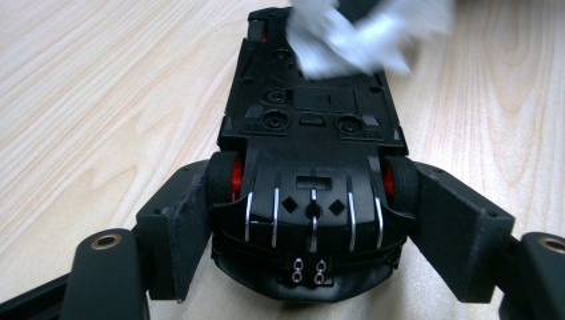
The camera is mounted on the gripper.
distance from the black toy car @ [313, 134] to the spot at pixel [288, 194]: 0.023 meters
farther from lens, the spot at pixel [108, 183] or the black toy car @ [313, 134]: The spot at pixel [108, 183]
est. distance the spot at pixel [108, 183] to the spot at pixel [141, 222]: 0.099 meters
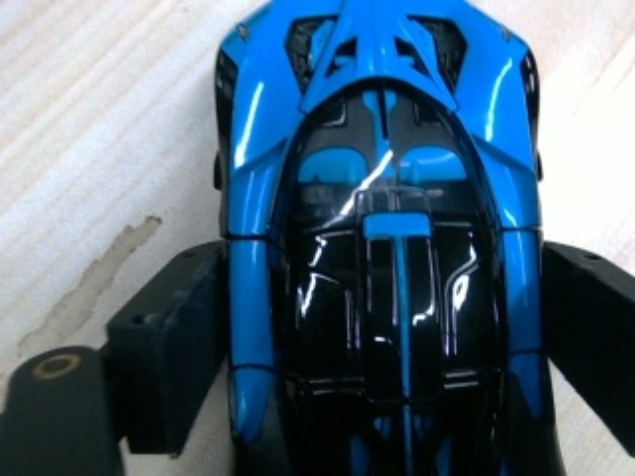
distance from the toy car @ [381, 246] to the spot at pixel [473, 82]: 0.036 meters
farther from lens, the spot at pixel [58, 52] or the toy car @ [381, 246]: The spot at pixel [58, 52]
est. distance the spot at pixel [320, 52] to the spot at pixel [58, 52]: 0.076 meters
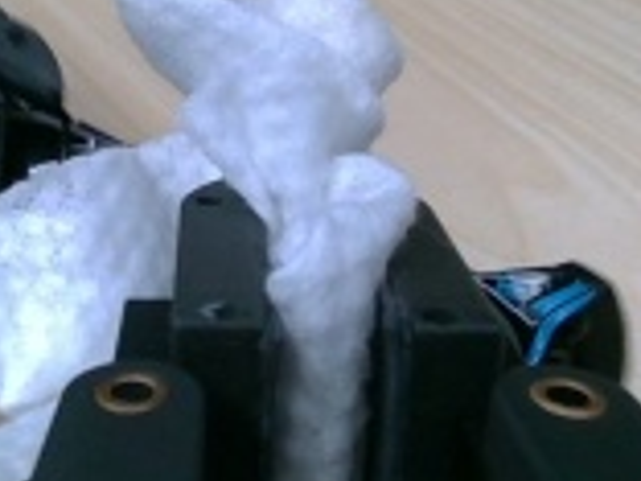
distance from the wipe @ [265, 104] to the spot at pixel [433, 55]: 0.168 meters
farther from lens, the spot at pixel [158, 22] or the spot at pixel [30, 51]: The spot at pixel [30, 51]
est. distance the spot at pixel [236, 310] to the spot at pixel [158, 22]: 0.043 meters
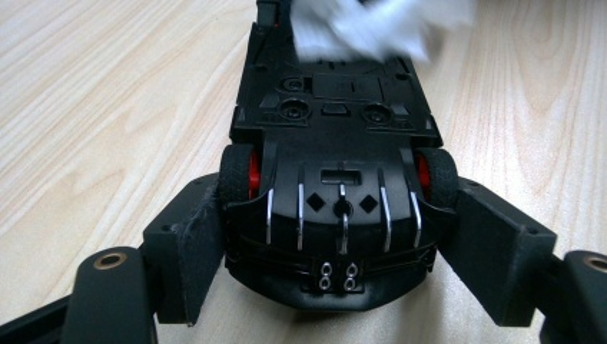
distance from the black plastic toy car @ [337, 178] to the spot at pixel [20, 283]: 0.131 meters
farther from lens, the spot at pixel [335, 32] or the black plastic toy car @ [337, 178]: The spot at pixel [335, 32]
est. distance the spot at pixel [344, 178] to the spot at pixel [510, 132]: 0.101 meters
